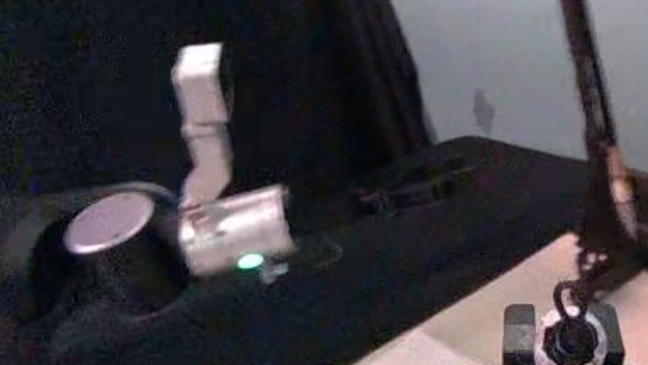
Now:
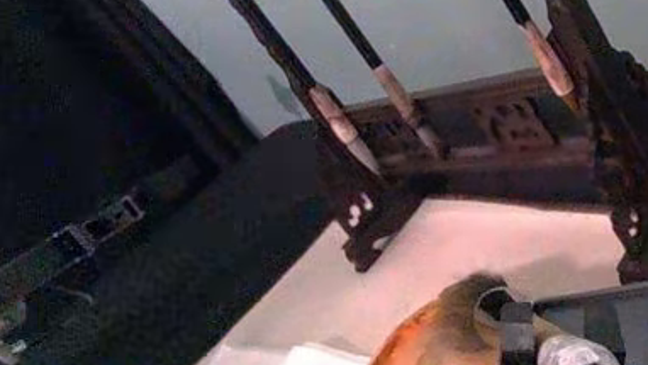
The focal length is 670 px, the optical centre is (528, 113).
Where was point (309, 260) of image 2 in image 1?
[516, 282]
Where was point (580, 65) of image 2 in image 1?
out of view
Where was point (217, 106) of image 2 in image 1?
[412, 95]
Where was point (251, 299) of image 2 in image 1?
[452, 297]
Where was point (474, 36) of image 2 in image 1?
out of view
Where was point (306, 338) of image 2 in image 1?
hidden
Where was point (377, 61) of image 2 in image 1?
out of view
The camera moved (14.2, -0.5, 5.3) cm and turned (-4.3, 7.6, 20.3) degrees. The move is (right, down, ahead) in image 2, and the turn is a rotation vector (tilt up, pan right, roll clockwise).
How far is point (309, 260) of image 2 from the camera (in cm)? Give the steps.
In image 1: (516, 282)
Lens distortion: small
Without the rotation = (516, 282) rotated by (4.3, -7.6, -20.3) degrees = (479, 240)
Disparity in x = 479 - 309 = 170 px
Pixels from centre = 479 - 528 = -49 px
Depth = (focal length * move right - pixels from centre * move ahead) / disparity = (670 * 14.2 - (-49) * 5.3) / 170 = (9514 - (-259.7)) / 170 = 9773.7 / 170 = 57.5 cm
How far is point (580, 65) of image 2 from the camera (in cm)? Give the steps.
In image 1: out of view, so can't triangulate
Estimated depth ≈ 30.7 cm
